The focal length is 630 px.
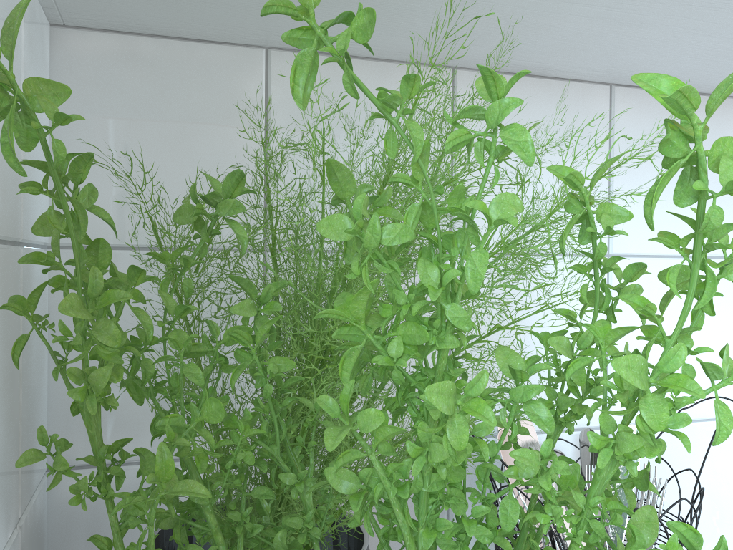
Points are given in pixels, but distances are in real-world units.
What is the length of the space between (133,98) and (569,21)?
37cm

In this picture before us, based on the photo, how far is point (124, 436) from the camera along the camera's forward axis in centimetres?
55

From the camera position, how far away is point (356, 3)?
48 centimetres

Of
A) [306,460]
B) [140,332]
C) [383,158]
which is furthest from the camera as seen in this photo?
[306,460]

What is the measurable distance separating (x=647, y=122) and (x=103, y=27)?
56cm

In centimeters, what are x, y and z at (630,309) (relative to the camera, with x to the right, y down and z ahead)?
(31, 4, 69)

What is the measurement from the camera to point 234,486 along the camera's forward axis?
20cm

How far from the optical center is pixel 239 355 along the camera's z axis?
7.9 inches

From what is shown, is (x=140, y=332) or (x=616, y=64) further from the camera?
(x=616, y=64)

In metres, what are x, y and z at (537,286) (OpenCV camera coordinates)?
(0.10, 0.01, 0.35)

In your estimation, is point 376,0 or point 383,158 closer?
point 383,158

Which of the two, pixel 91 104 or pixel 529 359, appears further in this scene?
pixel 91 104

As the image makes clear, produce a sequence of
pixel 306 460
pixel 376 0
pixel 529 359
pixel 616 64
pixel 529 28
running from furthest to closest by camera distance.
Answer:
1. pixel 616 64
2. pixel 529 28
3. pixel 376 0
4. pixel 306 460
5. pixel 529 359

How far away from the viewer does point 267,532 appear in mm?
210

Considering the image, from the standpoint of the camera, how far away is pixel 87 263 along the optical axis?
0.61 ft

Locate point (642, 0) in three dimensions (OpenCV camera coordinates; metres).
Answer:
(0.22, -0.20, 0.47)

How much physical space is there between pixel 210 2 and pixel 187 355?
1.21ft

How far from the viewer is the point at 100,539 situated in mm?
174

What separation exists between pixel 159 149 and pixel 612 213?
0.44 m

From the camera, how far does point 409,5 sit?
0.48 m

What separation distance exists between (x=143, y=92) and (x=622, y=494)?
1.87ft

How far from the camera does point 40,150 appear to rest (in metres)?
0.49
